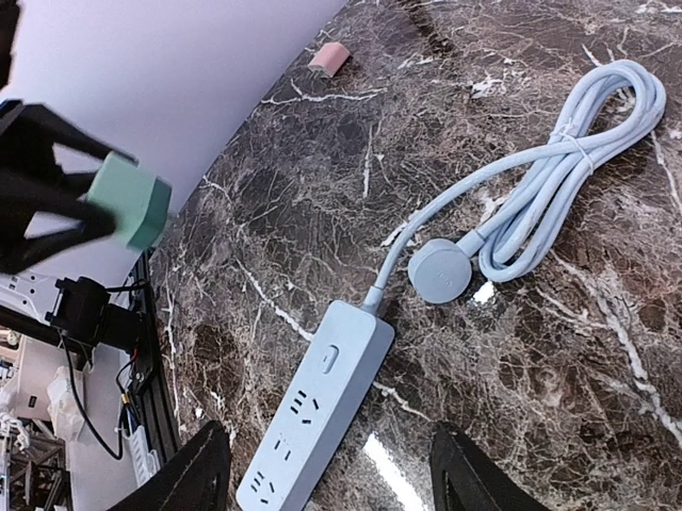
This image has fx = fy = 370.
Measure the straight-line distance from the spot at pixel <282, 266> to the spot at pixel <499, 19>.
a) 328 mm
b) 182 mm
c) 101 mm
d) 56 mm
a) 328 mm
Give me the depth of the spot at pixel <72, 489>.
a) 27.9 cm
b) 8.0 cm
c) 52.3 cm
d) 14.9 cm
c) 52.3 cm
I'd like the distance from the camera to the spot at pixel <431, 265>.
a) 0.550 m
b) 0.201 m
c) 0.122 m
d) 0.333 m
b) 0.201 m
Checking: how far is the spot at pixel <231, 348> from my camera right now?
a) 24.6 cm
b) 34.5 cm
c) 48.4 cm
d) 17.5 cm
b) 34.5 cm
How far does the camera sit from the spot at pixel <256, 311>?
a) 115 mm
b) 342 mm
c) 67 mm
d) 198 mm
b) 342 mm
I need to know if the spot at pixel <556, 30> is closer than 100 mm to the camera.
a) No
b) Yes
a) No
